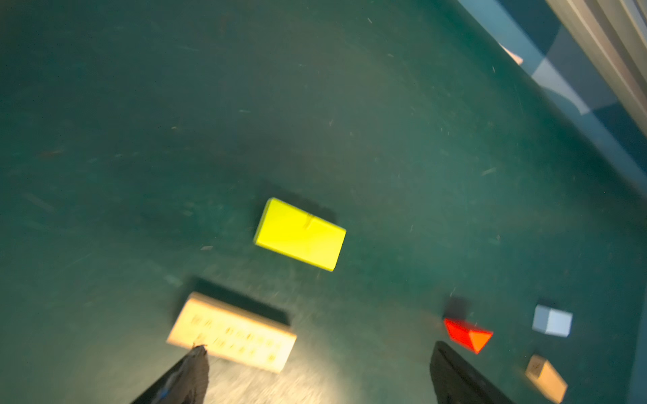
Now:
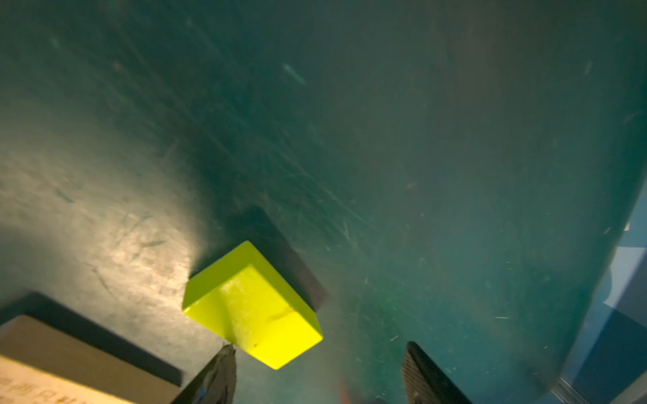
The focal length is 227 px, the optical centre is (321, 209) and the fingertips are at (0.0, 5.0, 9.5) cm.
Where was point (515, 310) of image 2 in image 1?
[493, 159]
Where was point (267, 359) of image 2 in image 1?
[321, 262]
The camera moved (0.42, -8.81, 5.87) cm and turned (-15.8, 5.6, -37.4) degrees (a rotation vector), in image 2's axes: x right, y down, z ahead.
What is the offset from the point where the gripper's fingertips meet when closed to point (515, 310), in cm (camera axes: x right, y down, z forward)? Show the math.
Match in image 1: (493, 159)
Lens distortion: small, but non-square pixels can throw off triangulation
Depth by eye ≈ 21.7 cm
Right of the camera ≈ 18.7 cm
Down from the camera ≈ 9.0 cm
Offset = (right, down, depth) - fingertips = (18.7, 9.0, 21.7) - (0.0, 5.0, 9.5) = (18.7, 4.0, 12.2) cm
Would the fingertips close on that exact spot? no
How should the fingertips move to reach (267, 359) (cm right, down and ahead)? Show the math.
Match in image 1: (321, 262)
Lens distortion: small
Without the rotation = (321, 262) rotated by (15.8, -5.6, 37.4) degrees = (288, 185)
Shift in y = 185 - 359 = -174 px
Pixels from centre = 185 - 209 = -24 px
Depth = (focal length · move down - pixels from centre · move ahead) / shift = (227 · (-8.81) - (-24) · 5.87) / (-174) = (-1999.87 - (-140.88)) / (-174) = -1858.99 / (-174) = 10.7 cm
Right of the camera ≈ -2.6 cm
Down from the camera ≈ 6.6 cm
Offset = (right, down, depth) - fingertips = (-2.6, 6.6, 10.7) - (0.0, 5.0, 9.5) = (-2.6, 1.6, 1.2) cm
Would the fingertips close on that exact spot? no
